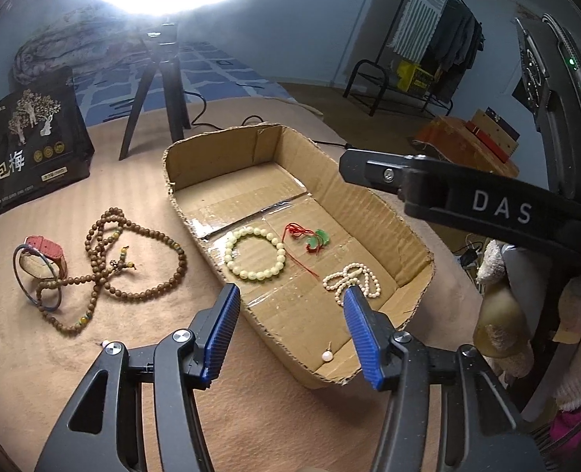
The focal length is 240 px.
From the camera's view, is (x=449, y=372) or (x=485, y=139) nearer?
(x=449, y=372)

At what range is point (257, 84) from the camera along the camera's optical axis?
592 mm

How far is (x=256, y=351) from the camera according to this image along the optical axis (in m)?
0.184

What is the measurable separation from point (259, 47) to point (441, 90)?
180.6 cm

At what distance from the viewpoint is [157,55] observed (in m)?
0.192

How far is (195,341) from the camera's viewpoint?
0.075m

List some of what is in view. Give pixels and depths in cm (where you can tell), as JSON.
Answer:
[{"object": "bangle", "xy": [36, 273]}, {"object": "red-strap watch", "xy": [46, 252]}, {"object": "black tripod", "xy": [175, 90], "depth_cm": 22.8}, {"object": "pale bead bracelet", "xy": [255, 253]}, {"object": "open cardboard box", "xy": [414, 232]}, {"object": "brown bead necklace", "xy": [133, 264]}]

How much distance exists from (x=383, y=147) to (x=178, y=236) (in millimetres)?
1374

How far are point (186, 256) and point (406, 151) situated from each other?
154.6cm

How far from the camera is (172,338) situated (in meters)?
0.073

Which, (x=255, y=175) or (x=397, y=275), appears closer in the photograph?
(x=397, y=275)

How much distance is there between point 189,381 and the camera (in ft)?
0.205

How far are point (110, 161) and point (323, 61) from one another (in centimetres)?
197.4

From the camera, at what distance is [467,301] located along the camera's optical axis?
10.97 inches

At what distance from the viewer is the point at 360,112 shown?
1.580 meters

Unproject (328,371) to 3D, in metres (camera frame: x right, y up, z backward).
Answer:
(0.030, -0.108, -0.169)

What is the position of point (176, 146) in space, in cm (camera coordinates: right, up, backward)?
(-12.2, 9.4, -22.2)

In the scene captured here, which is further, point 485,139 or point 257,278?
point 485,139
